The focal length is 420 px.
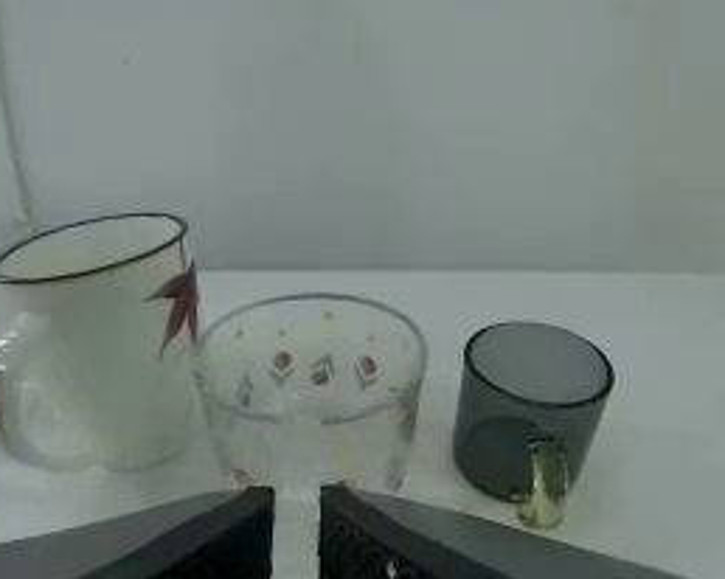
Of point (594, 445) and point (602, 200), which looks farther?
point (602, 200)

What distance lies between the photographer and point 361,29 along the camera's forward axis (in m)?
0.388

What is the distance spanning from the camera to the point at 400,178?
0.453m

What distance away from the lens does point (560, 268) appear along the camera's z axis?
50.6 cm

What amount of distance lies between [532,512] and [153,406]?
0.137m

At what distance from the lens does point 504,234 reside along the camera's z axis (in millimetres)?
486

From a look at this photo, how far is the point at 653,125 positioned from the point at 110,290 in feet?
1.869

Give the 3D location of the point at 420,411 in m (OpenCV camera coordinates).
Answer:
(0.028, 0.058, 0.200)

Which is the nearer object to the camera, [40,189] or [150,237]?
[150,237]

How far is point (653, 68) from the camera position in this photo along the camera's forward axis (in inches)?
16.50

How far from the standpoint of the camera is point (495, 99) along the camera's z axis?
1.395ft

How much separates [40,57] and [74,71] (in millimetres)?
50

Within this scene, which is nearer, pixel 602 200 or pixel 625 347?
pixel 625 347

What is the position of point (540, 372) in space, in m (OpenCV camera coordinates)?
(0.065, 0.030, 0.152)

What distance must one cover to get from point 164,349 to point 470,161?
397 mm

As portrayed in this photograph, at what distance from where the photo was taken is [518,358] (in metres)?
0.157

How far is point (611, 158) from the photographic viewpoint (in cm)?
45.9

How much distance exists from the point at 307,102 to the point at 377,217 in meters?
0.145

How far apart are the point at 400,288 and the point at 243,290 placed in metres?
0.121

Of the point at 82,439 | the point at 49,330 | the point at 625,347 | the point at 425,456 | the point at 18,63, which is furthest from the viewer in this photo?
the point at 18,63

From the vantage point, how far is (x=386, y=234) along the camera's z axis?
47.6 centimetres

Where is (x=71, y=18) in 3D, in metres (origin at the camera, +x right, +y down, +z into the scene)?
(-0.308, -0.302, 0.349)

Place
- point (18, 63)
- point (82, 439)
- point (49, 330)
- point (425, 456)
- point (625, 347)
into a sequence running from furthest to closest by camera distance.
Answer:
1. point (18, 63)
2. point (625, 347)
3. point (425, 456)
4. point (82, 439)
5. point (49, 330)
